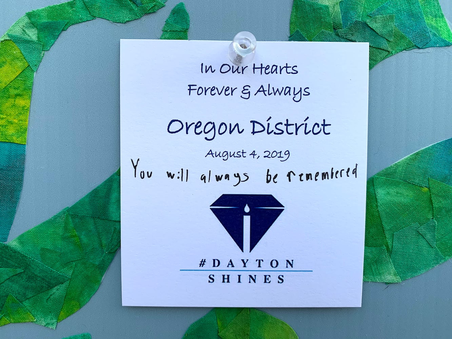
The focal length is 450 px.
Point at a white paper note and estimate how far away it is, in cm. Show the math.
Pixel: (243, 173)
Opposite edges: (240, 305), (258, 43)
Size in the image = √((258 - 240)² + (305 - 43)²) = 263 px
Physical size ≈ 10.1 cm
Depth = focal length × physical size / size in the image = 450 × 10.1 / 263 = 17.3 cm
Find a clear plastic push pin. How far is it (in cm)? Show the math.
Pixel: (242, 48)
Opposite edges: (237, 65), (248, 32)
Size in the image = √((248 - 237)² + (65 - 32)²) = 35 px
Physical size ≈ 1.3 cm
Depth = focal length × physical size / size in the image = 450 × 1.3 / 35 = 16.7 cm
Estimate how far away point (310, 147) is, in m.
0.173
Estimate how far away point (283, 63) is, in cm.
17.2
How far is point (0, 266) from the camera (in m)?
0.174
